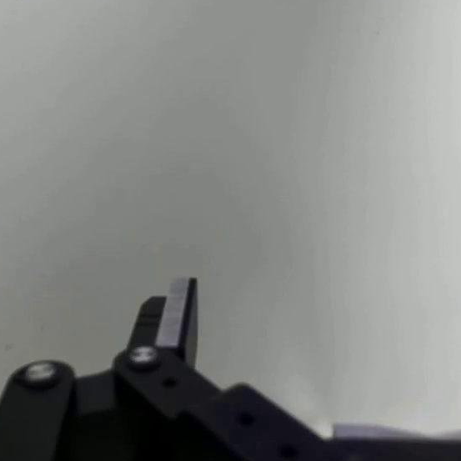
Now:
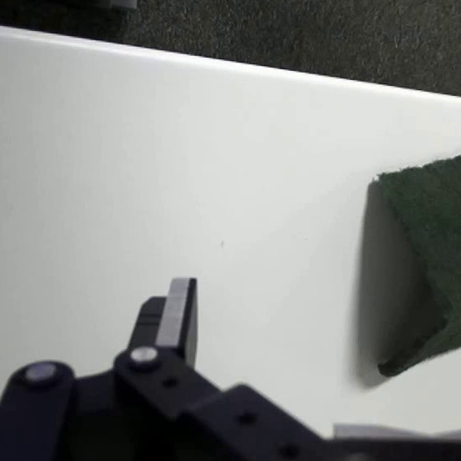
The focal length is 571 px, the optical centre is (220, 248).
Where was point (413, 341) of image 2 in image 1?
out of view
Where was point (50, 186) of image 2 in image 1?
[414, 48]
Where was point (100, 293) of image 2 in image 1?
[445, 129]
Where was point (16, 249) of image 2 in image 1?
[390, 101]
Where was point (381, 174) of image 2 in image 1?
out of view
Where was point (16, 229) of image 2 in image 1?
[390, 85]
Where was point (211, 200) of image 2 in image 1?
out of view
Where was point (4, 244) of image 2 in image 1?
[382, 98]
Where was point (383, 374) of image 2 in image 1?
out of view
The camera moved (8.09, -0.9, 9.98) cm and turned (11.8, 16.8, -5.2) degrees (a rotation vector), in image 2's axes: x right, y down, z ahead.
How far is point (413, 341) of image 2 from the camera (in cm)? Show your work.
In image 1: out of view, so can't triangulate
Estimated depth ≈ 32.7 cm
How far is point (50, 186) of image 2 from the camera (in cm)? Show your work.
In image 1: (414, 48)
Lens distortion: small
Corrected for the turn = (414, 48) rotated by (-11.8, -16.8, 5.2) degrees = (245, 190)
Disparity in x = 245 − 50 = 195 px
Pixels from centre = 245 − 220 = 25 px
Depth = (focal length × move right − pixels from centre × move ahead) / disparity = (571 × 8.09 − 25 × 9.98) / 195 = (4619.39 − 249.5) / 195 = 4369.89 / 195 = 22.4 cm
